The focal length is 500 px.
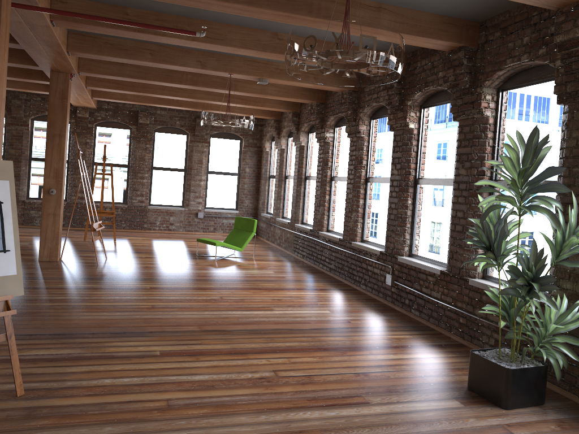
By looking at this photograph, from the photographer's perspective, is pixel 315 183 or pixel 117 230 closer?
pixel 315 183

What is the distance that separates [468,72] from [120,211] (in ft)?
33.3

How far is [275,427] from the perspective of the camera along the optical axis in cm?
317

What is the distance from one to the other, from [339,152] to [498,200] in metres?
5.49

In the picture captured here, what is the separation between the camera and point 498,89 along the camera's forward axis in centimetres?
524

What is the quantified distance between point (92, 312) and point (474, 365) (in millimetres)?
3893

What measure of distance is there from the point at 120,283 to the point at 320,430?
14.9 feet

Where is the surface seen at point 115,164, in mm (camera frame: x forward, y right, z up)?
(13135, -4574, 779)

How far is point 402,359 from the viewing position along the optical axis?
4636 mm

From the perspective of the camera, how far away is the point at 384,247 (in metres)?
7.35

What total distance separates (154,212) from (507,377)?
11.0 meters

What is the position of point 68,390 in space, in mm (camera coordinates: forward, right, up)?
(3486, -1536, -1367)

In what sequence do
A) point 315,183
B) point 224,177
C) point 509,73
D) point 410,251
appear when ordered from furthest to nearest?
1. point 224,177
2. point 315,183
3. point 410,251
4. point 509,73

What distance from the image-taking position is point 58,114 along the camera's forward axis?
8.12 m

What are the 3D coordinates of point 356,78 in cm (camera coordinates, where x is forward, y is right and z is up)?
(379, 51, 87)

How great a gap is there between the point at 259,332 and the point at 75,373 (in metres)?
1.88

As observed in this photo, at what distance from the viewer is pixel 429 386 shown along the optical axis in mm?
4017

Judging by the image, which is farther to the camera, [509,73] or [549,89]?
[509,73]

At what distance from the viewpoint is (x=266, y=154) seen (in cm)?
1372

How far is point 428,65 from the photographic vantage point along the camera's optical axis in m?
6.17

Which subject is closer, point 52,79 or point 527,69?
point 527,69

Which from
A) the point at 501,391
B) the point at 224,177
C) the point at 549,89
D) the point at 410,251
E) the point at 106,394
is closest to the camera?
the point at 106,394

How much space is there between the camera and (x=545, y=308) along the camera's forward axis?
12.4ft
